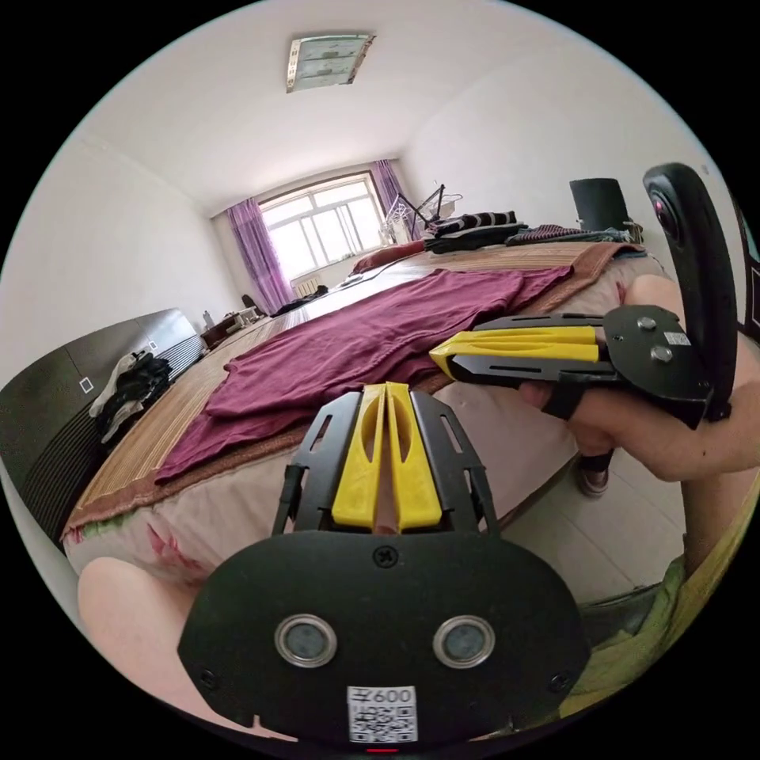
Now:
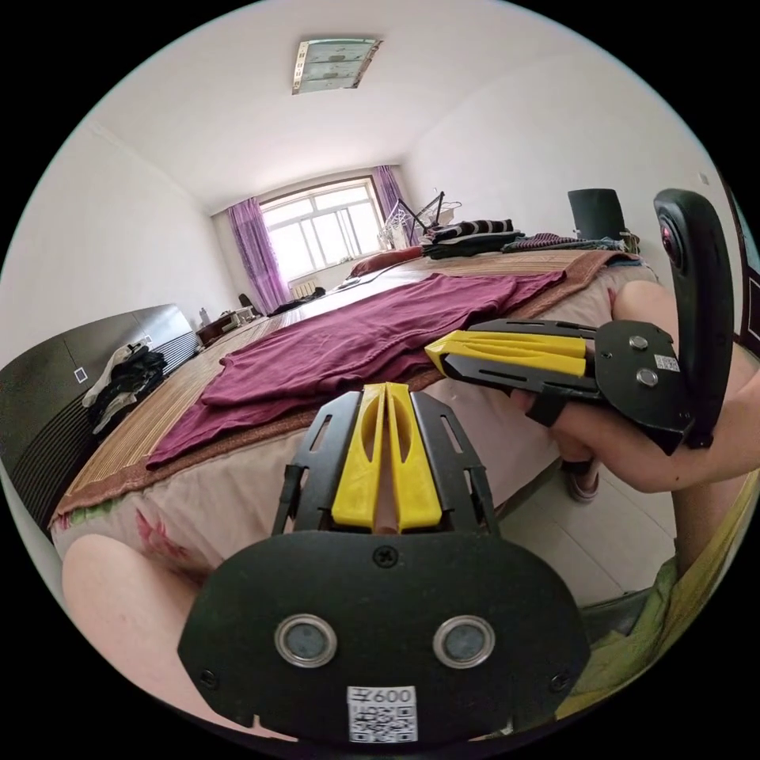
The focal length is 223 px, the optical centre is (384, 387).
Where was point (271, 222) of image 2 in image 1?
[271, 222]
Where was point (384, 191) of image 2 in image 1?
[383, 186]
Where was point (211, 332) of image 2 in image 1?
[216, 335]
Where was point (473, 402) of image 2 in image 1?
[482, 411]
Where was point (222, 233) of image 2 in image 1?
[222, 234]
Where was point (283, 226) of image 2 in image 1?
[283, 225]
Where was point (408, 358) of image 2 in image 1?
[415, 363]
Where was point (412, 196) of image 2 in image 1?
[411, 190]
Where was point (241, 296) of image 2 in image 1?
[244, 297]
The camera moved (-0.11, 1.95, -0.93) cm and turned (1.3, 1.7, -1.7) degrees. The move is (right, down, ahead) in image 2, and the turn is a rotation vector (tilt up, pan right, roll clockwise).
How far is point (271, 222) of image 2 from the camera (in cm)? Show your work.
Match in image 1: (271, 222)
Lens distortion: too large to triangulate
Estimated depth ≈ 451.8 cm
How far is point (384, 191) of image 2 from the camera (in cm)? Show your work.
Match in image 1: (383, 186)
Lens distortion: too large to triangulate
Estimated depth ≈ 481.1 cm
